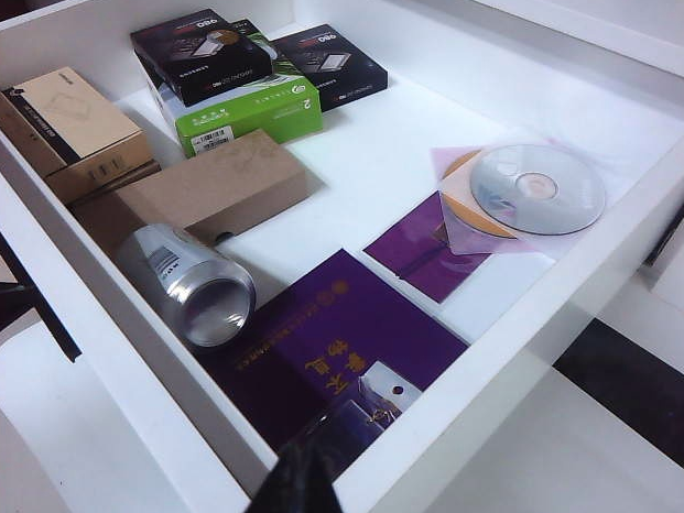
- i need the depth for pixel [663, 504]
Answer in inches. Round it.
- Maybe 18 in.
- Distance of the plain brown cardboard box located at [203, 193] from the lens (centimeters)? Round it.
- Looks like 43 cm.
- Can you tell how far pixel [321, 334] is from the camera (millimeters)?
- It's roughly 346 mm from the lens.
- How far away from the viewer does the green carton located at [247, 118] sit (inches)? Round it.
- Somewhere near 19 in.
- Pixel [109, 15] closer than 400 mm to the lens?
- no
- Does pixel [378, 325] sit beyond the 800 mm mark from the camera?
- no
